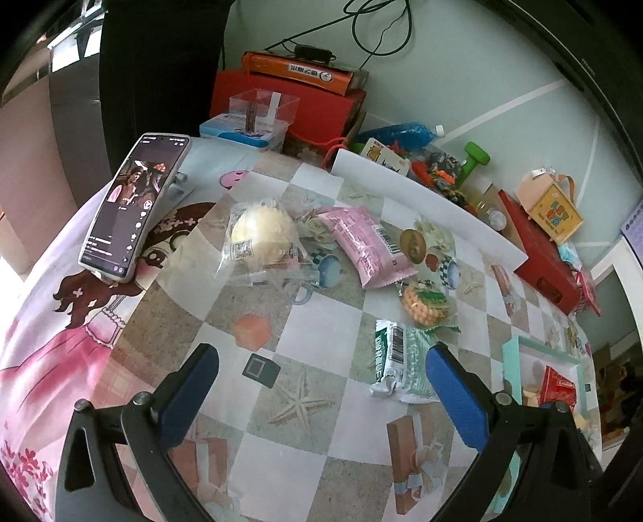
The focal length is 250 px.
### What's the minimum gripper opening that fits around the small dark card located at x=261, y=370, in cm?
2.6cm

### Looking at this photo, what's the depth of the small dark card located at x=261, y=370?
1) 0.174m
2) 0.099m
1)

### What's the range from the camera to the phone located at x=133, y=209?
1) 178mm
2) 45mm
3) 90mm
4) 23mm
1)

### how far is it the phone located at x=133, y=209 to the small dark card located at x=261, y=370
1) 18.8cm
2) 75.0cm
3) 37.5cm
1)

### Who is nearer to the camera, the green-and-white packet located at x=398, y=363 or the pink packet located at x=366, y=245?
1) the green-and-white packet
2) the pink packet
1)

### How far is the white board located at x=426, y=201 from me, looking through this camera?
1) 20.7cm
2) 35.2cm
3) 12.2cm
2)

